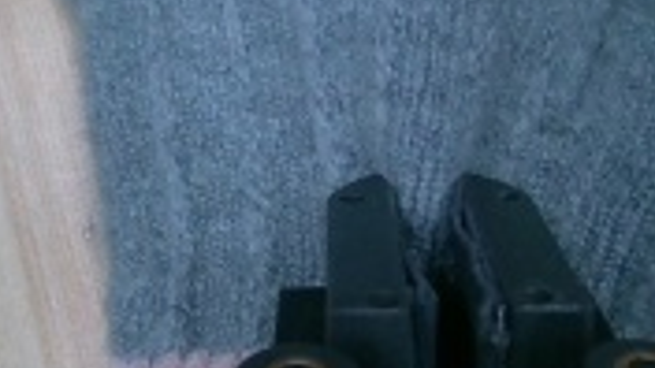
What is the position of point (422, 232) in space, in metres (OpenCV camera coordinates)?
(0.013, 0.006, 0.108)

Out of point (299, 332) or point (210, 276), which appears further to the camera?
point (210, 276)

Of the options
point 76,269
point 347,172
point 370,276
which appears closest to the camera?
point 370,276

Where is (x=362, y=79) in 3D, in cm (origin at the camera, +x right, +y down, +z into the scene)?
(0.5, -1.4, 11.2)

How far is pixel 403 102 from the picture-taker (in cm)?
11.0

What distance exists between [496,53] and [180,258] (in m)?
0.054

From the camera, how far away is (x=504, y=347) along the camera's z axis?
75 mm

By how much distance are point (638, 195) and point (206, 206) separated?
0.059 metres

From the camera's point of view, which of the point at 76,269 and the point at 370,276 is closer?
the point at 370,276

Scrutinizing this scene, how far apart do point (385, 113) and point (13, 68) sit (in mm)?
79

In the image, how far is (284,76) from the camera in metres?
0.114

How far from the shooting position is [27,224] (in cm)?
14.8

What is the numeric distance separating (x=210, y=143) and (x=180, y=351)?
33mm

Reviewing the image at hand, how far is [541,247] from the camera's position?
8.5 cm

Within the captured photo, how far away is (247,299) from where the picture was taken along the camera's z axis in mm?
118

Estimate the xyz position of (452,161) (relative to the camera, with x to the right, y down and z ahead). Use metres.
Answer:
(0.017, -0.003, 0.109)

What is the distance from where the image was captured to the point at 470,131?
10.9 cm

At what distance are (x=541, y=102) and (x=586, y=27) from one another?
1.2 centimetres

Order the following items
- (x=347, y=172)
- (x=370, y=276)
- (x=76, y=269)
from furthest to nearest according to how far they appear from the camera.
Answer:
(x=76, y=269)
(x=347, y=172)
(x=370, y=276)

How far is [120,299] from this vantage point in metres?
0.124

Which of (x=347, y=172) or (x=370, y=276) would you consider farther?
(x=347, y=172)

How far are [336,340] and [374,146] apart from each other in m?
0.041

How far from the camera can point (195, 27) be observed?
11.5 cm
